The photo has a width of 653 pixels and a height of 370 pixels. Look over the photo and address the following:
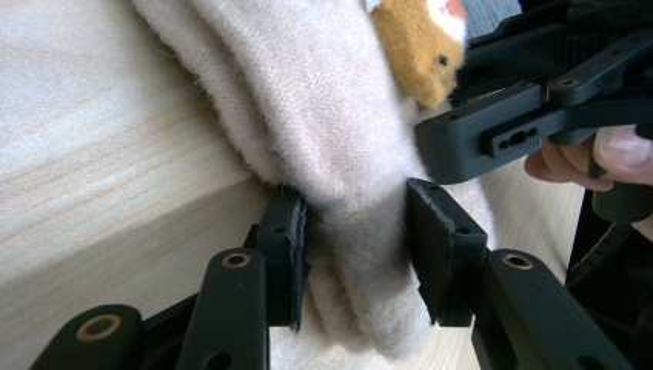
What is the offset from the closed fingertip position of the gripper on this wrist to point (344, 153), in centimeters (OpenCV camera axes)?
(-0.5, -1.7, -1.6)

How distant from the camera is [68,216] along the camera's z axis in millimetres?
75

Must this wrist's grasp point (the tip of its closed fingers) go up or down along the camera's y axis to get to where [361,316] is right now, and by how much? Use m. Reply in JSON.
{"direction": "down", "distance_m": 0.034}

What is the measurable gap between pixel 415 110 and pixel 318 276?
0.224 ft

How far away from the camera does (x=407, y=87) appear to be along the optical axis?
11.9cm

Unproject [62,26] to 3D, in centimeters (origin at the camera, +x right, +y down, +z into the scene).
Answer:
(-6.5, -3.9, 8.2)

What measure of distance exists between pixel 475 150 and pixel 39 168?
11.8 cm

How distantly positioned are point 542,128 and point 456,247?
0.064 metres

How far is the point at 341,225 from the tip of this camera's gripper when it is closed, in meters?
0.015

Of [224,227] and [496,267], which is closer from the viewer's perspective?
[496,267]

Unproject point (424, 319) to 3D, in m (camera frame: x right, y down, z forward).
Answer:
(0.030, 0.041, 0.102)

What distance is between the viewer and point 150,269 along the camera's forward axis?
8.3cm

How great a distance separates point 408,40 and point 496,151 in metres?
0.047

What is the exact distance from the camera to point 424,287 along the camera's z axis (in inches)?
3.26

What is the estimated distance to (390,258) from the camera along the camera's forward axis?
0.090 meters

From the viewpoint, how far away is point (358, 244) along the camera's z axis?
9.8 cm

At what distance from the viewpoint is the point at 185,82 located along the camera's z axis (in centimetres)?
9.9

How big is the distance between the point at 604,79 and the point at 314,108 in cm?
8.7

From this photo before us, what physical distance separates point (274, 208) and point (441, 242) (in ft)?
0.125

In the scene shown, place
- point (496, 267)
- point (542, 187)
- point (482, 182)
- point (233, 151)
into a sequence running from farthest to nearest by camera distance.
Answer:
point (542, 187) > point (482, 182) > point (233, 151) > point (496, 267)

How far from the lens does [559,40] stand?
0.145 m

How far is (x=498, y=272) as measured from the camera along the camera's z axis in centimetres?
6.2

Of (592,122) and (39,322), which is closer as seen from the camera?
(39,322)

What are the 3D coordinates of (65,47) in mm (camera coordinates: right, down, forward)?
(-64, -34, 81)

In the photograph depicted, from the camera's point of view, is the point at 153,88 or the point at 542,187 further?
the point at 542,187

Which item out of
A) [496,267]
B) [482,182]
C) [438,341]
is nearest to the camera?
[496,267]

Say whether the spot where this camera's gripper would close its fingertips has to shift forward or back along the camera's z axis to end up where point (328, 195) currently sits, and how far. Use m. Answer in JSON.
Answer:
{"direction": "back", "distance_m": 0.019}
